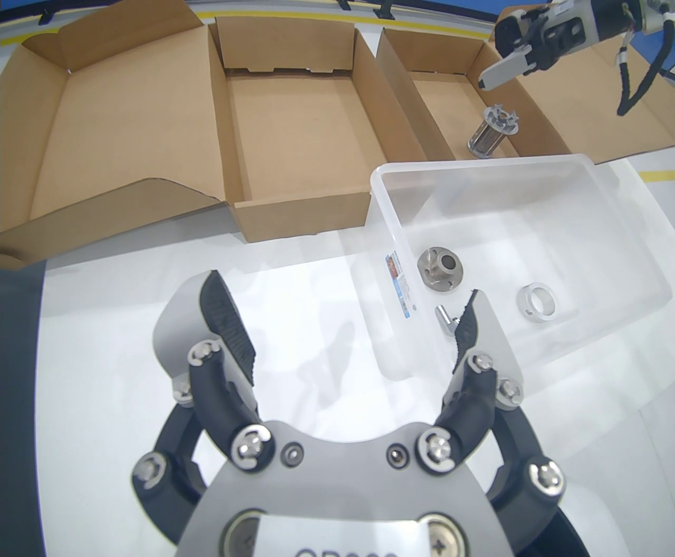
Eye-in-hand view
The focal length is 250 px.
How much distance separates the camera from the spot at pixel (110, 343)?
229 mm.
Camera distance of the flanged hub at (442, 266)?
290 mm.
The spot at pixel (273, 315) or the spot at pixel (411, 37): which one is nearer the camera?
The spot at pixel (273, 315).
quick q: the spot at pixel (557, 282) under 670 mm from the cam?
Yes.
I'd like to know the distance between the spot at pixel (557, 282) and the flanged hub at (442, 266).
185 mm.
